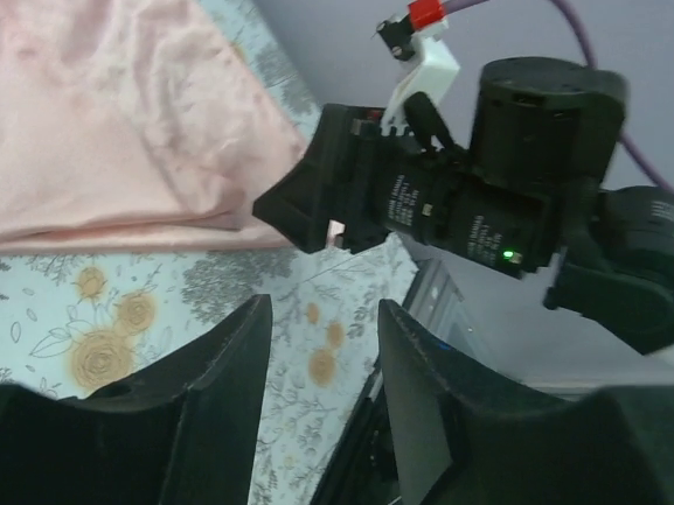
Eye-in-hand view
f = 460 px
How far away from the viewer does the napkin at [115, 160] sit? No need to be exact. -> ~34 centimeters
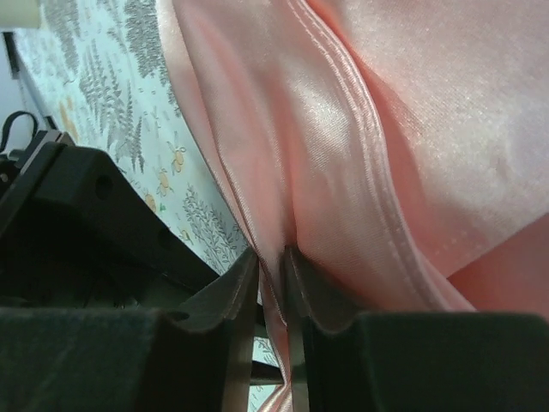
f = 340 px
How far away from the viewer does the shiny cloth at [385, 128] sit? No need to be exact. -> ~10 centimeters
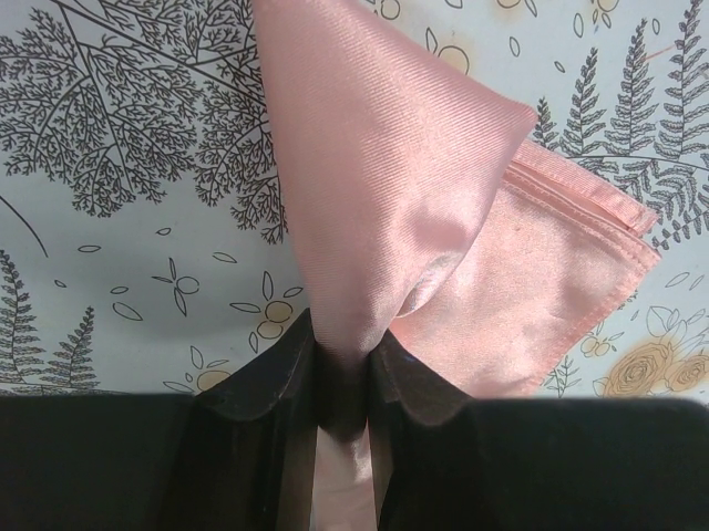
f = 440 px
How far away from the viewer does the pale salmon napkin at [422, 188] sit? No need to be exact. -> ~13 centimeters
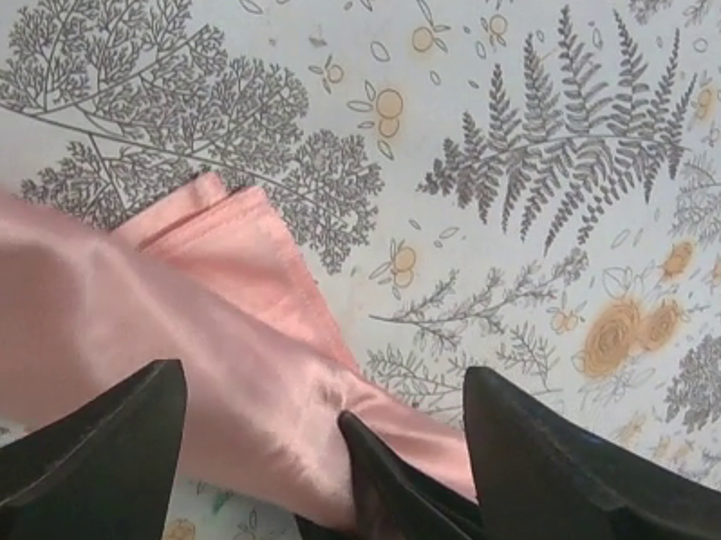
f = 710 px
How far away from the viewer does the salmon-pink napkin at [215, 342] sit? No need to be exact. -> ~21 centimeters
